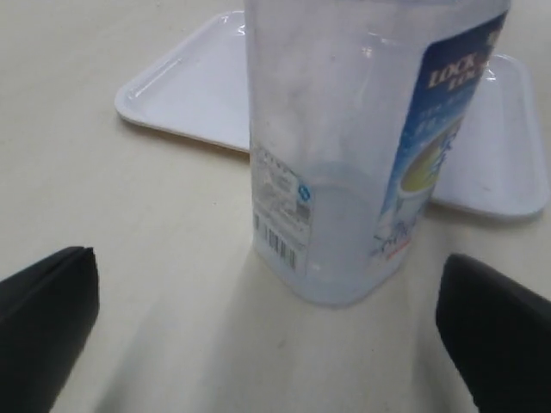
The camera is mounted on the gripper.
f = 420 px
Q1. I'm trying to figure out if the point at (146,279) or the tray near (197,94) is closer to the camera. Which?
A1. Between the point at (146,279) and the tray near (197,94), the one closer to the camera is the point at (146,279).

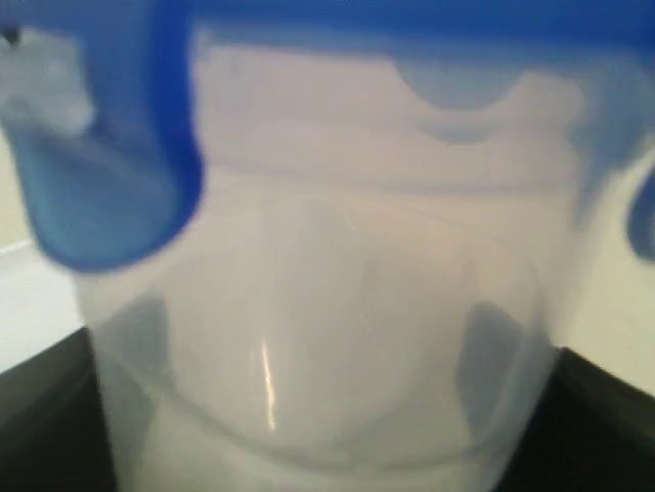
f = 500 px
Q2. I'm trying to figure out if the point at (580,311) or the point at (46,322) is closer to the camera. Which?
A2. Between the point at (580,311) and the point at (46,322), the one closer to the camera is the point at (580,311).

